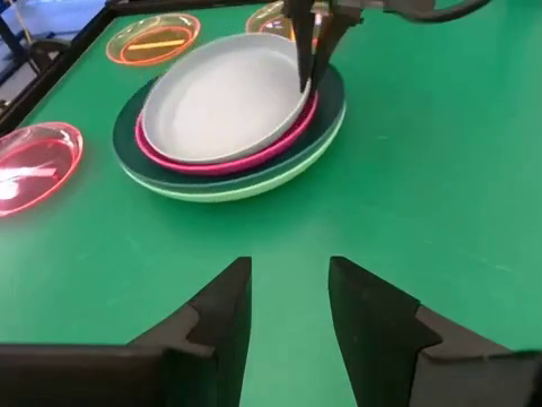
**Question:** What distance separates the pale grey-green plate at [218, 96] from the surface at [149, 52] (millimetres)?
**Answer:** 251 millimetres

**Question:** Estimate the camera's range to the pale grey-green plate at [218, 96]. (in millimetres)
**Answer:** 405 millimetres

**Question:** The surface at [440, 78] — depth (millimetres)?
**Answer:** 438 millimetres

